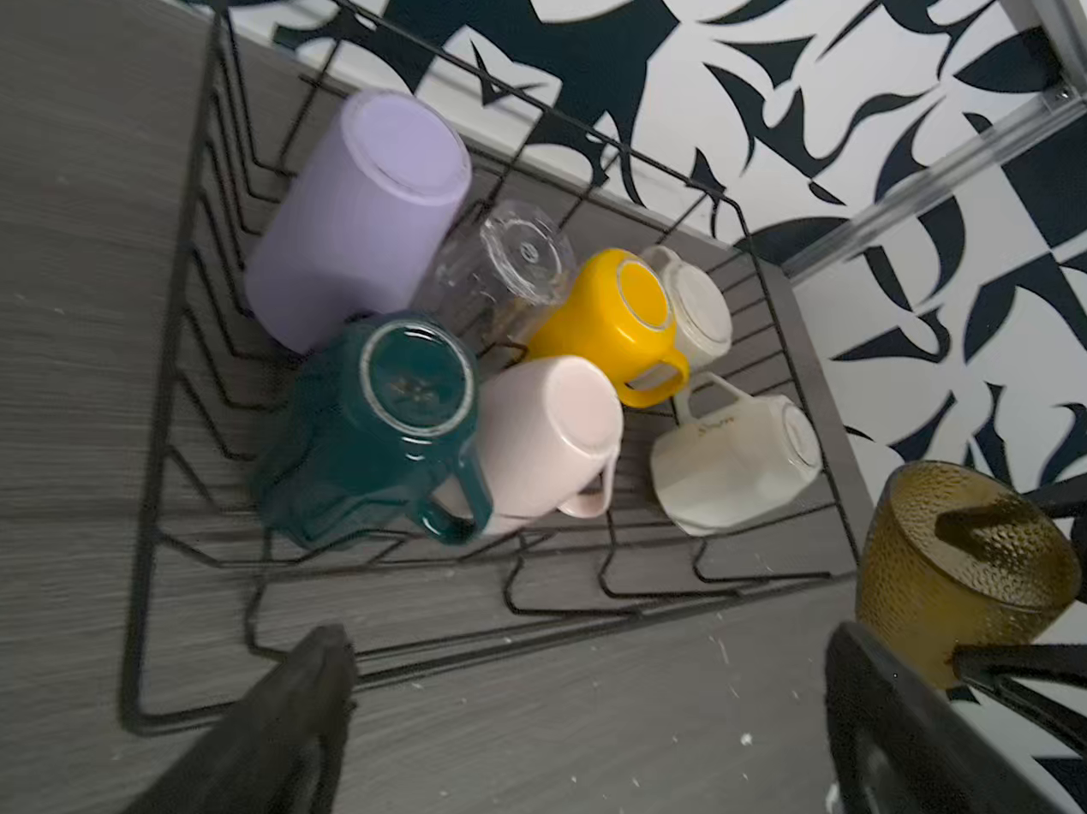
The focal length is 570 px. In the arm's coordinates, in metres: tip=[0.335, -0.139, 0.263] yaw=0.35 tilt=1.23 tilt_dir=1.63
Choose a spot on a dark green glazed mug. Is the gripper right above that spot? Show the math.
Dark green glazed mug: at (376, 421)
Where the gripper would land: (218, 760)
Offset right in the image ≈ -0.008 m (as if seen from straight overhead; perspective puts the point's pixel right of the landing spot)
Offset up in the image ≈ 0.090 m
Image right, in the arm's axes = (cos(yaw), sin(yaw)) = (cos(0.35), sin(0.35)) = (0.939, 0.343)
Image up, in the arm's axes = (-sin(yaw), cos(yaw)) = (-0.343, 0.939)
Move = offset right · image right + offset up · image up = -0.008 · (0.939, 0.343) + 0.090 · (-0.343, 0.939) = (-0.038, 0.082) m
New position = tip + move = (0.335, -0.139) + (-0.038, 0.082) = (0.297, -0.057) m
Length of the move = √((-0.038)² + 0.082²) = 0.090 m
Lined up (within 0.02 m)? 0.090 ≥ 0.02, so no
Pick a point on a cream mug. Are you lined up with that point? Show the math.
Cream mug: at (547, 410)
Where the gripper would land: (218, 760)
Offset right in the image ≈ 0.073 m
Offset up in the image ≈ 0.126 m
Image right, in the arm's axes = (cos(yaw), sin(yaw)) = (cos(0.35), sin(0.35)) = (0.939, 0.343)
Image up, in the arm's axes = (-sin(yaw), cos(yaw)) = (-0.343, 0.939)
Move = offset right · image right + offset up · image up = 0.073 · (0.939, 0.343) + 0.126 · (-0.343, 0.939) = (0.025, 0.143) m
New position = tip + move = (0.335, -0.139) + (0.025, 0.143) = (0.360, 0.004) m
Length of the move = √(0.025² + 0.143²) = 0.145 m
Lined up (within 0.02 m)? 0.145 ≥ 0.02, so no
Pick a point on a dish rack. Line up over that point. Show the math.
Dish rack: at (564, 581)
Where the gripper would land: (218, 760)
Offset right in the image ≈ 0.183 m
Offset up in the image ≈ 0.100 m
Image right, in the arm's axes = (cos(yaw), sin(yaw)) = (cos(0.35), sin(0.35)) = (0.939, 0.343)
Image up, in the arm's axes = (-sin(yaw), cos(yaw)) = (-0.343, 0.939)
Move = offset right · image right + offset up · image up = 0.183 · (0.939, 0.343) + 0.100 · (-0.343, 0.939) = (0.138, 0.157) m
New position = tip + move = (0.335, -0.139) + (0.138, 0.157) = (0.473, 0.018) m
Length of the move = √(0.138² + 0.157²) = 0.209 m
Already lined up (within 0.02 m)? 0.209 ≥ 0.02, so no
